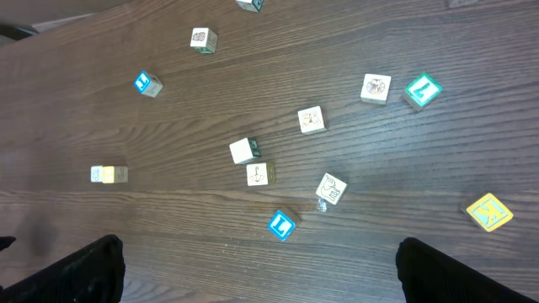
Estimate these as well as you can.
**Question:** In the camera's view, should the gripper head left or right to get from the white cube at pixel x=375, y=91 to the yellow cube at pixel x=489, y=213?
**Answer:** Right

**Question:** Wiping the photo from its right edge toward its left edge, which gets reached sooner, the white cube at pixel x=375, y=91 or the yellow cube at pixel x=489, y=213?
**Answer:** The yellow cube

